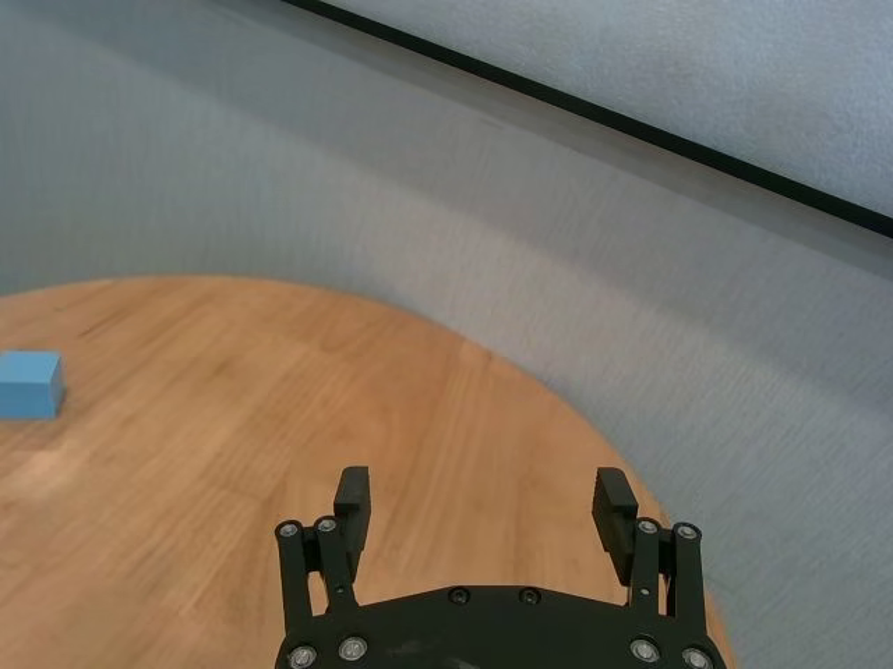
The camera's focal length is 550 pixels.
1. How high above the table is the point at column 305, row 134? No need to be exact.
Measured up from the table, the point at column 305, row 134 is at 127 millimetres.
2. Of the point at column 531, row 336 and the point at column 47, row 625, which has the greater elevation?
Of the point at column 531, row 336 and the point at column 47, row 625, the point at column 531, row 336 is higher.
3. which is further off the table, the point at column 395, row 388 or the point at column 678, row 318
The one that's higher is the point at column 678, row 318.
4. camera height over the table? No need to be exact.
The lens's height over the table is 287 millimetres.
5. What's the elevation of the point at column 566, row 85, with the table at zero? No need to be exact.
Measured up from the table, the point at column 566, row 85 is at 252 millimetres.
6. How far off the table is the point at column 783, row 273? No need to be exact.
The point at column 783, row 273 is 182 millimetres above the table.
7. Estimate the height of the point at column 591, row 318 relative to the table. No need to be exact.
Measured up from the table, the point at column 591, row 318 is at 79 millimetres.
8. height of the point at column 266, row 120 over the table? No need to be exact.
Relative to the table, the height of the point at column 266, row 120 is 124 millimetres.
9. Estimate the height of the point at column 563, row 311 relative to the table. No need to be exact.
Relative to the table, the height of the point at column 563, row 311 is 73 millimetres.
